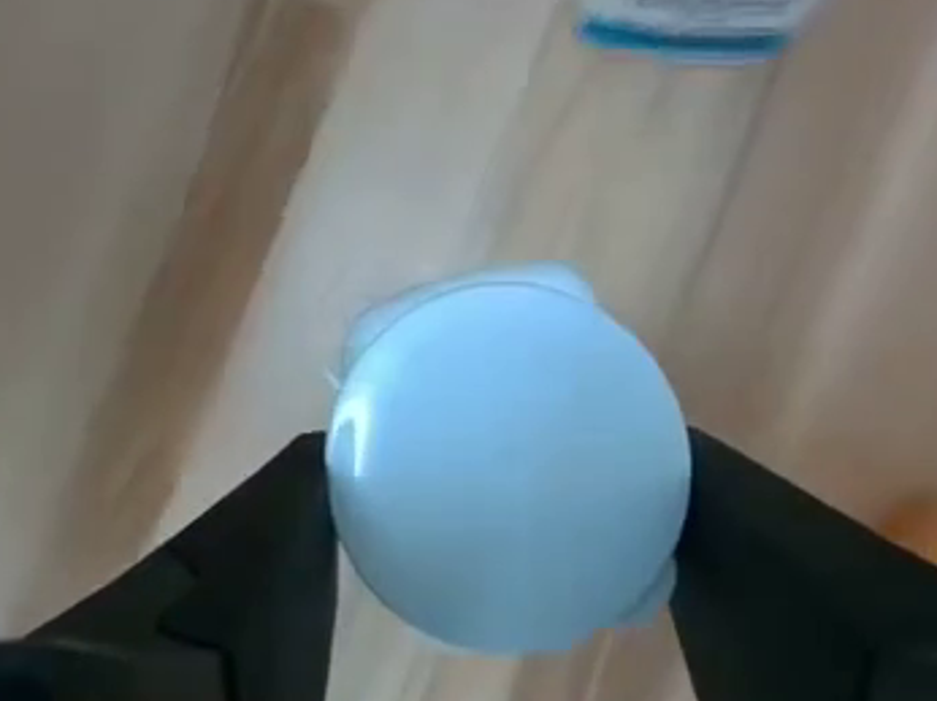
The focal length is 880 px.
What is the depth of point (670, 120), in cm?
21.3
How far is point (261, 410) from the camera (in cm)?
22.5
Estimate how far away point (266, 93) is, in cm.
22.8
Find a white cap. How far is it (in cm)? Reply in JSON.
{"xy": [510, 466], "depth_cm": 9.4}
